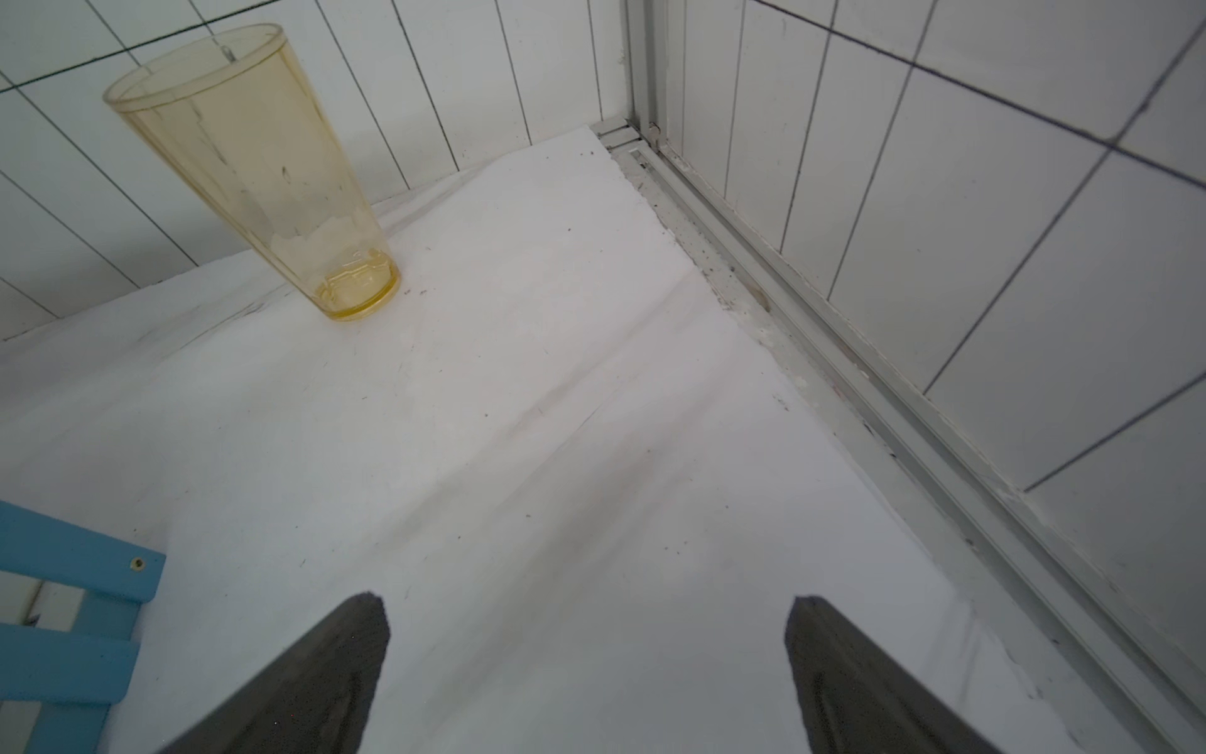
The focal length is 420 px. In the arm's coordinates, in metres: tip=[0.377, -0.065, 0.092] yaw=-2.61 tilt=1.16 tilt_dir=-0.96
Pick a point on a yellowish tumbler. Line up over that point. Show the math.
Yellowish tumbler: pixel (260, 168)
Where the gripper would land: (627, 669)
Offset right in the picture: about -0.165 m
Offset up in the picture: about 0.187 m
Picture right, in the arm's axes = (cos(yaw), sin(yaw)) = (cos(-2.61), sin(-2.61)) = (-0.862, -0.507)
Picture up, in the arm's axes = (-sin(yaw), cos(yaw)) = (0.507, -0.862)
Move = offset right * picture right + offset up * picture up = -0.165 * (-0.862, -0.507) + 0.187 * (0.507, -0.862) = (0.237, -0.078) m
New position = tip + move = (0.377, -0.065) + (0.237, -0.078) = (0.614, -0.143) m
Length of the move = sqrt(0.237^2 + (-0.078)^2) = 0.250 m
Already lined up (within 0.02 m)? 0.250 >= 0.02, so no
